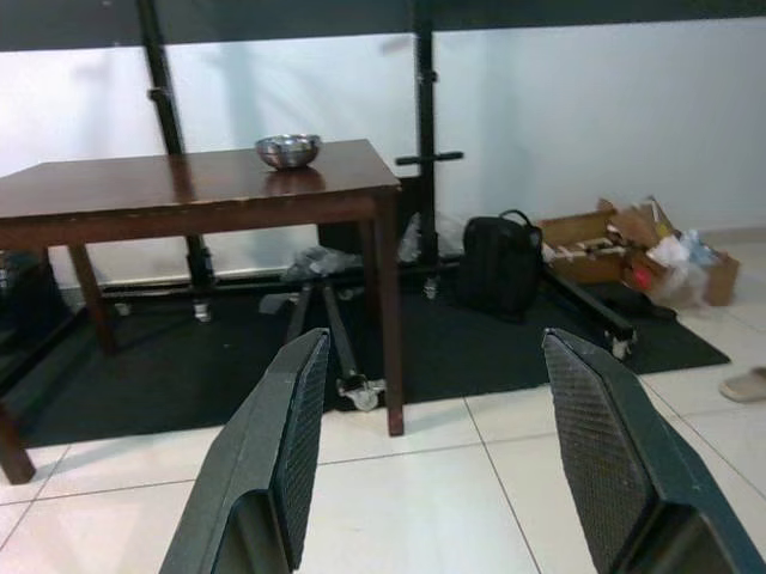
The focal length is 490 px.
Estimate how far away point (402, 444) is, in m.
1.118
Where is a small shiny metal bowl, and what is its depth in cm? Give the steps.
Position in the image: (287, 151)
Edge pixels: (259, 154), (319, 150)
Size in the image = sqrt((319 - 259)^2 + (154 - 150)^2) = 60 px
Actual size: about 13.1 cm
Distance from the camera = focal length * actual size / size in the image = 490 * 13.1 / 60 = 107.0 cm
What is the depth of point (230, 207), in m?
0.881
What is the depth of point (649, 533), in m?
0.069
